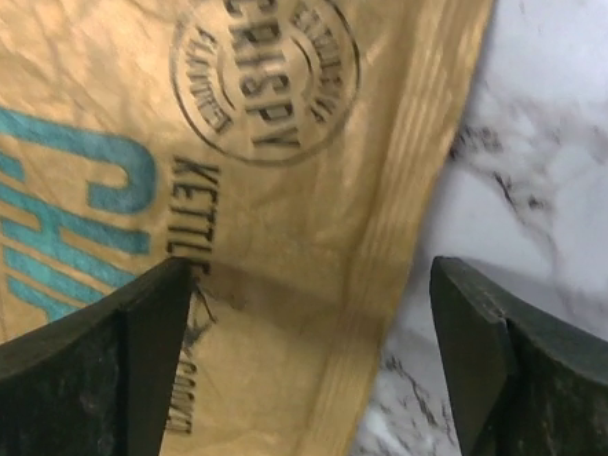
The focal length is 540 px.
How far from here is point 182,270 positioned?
13.9cm

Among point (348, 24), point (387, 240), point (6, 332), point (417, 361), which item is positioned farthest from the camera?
point (6, 332)

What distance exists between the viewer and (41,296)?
0.567 ft

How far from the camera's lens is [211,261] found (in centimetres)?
14.7

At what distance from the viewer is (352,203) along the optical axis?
0.436 feet

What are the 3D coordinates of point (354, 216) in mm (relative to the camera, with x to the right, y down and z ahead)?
(13, -3, 135)

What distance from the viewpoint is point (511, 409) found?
85 mm

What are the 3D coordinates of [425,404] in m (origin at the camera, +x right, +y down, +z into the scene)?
(0.038, 0.054, 0.168)

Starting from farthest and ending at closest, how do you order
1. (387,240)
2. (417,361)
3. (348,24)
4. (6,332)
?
(6,332)
(417,361)
(387,240)
(348,24)

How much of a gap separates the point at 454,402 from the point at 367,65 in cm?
7.8

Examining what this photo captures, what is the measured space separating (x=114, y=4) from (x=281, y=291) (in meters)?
0.081

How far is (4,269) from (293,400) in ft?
0.320

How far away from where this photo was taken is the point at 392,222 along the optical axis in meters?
0.135

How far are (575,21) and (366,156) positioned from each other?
0.185 feet

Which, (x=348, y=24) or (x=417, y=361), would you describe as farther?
(x=417, y=361)

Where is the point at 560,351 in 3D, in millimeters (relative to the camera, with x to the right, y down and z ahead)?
(39, 19, 81)

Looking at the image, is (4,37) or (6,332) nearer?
(4,37)

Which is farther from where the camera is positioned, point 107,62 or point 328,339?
point 328,339

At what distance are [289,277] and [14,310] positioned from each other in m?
0.097

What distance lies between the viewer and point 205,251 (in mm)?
146

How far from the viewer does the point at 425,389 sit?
166 millimetres

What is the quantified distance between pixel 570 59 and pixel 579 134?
18mm

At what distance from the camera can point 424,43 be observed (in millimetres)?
118
